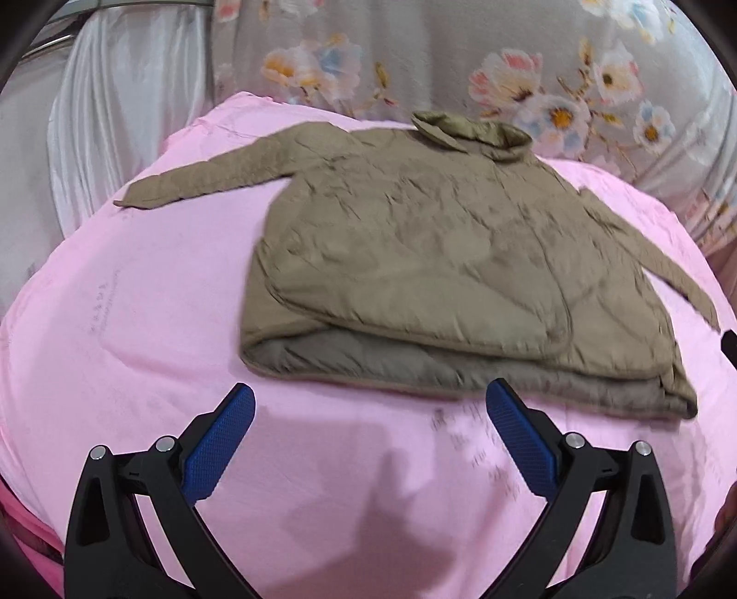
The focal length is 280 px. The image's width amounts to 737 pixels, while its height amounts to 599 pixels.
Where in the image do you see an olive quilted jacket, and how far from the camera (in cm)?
(429, 258), 22.1 cm

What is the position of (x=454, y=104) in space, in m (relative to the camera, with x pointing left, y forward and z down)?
(-0.212, 0.556, -0.475)

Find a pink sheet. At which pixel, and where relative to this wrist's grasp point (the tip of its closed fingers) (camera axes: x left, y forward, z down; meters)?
(138, 332), offset (0.186, 0.043, -0.007)

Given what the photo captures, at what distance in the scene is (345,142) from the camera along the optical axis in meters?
0.424

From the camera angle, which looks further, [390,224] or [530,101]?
[530,101]

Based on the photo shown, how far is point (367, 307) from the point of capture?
0.164 meters

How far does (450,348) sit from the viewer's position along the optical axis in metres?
0.153

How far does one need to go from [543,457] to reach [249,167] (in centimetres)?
47.3

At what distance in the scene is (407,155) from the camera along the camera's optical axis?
415 mm

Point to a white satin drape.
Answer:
(115, 115)

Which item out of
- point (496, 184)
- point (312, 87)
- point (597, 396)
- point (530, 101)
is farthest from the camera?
point (312, 87)

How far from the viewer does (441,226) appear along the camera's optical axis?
26.0 cm

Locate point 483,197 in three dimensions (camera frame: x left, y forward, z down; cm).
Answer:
(-14.2, 31.4, -12.4)

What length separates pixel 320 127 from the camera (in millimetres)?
432

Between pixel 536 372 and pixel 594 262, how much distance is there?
185 millimetres

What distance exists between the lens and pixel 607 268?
0.228 m

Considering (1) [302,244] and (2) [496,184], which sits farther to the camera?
(2) [496,184]

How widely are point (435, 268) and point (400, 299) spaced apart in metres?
0.047

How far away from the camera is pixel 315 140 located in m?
0.407

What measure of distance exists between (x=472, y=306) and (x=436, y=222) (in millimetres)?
128
